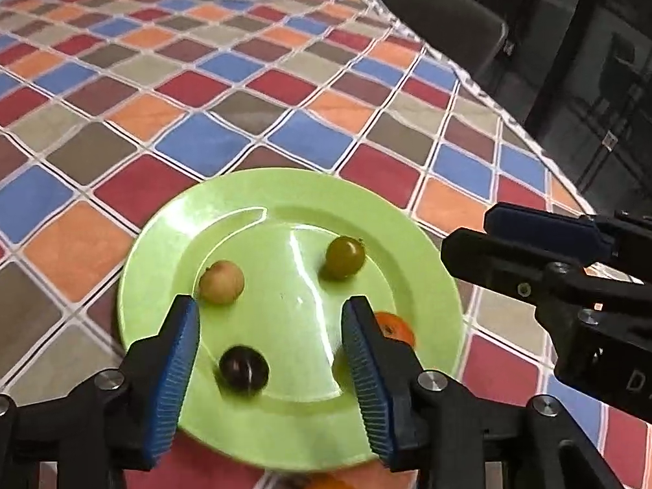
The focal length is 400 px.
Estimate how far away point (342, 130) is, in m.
0.406
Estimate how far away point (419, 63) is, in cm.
58.1
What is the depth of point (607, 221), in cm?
12.4
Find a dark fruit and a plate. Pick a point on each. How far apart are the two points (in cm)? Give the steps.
Dark fruit: pixel (244, 368), depth ≈ 19.3 cm
Plate: pixel (273, 222), depth ≈ 29.4 cm
Offset across the image ≈ 7.3 cm
Depth offset = 29.4 - 19.3 = 10.1 cm
Distance = √(offset across the image² + depth offset²) = √(7.3² + 10.1²) = 12.5 cm
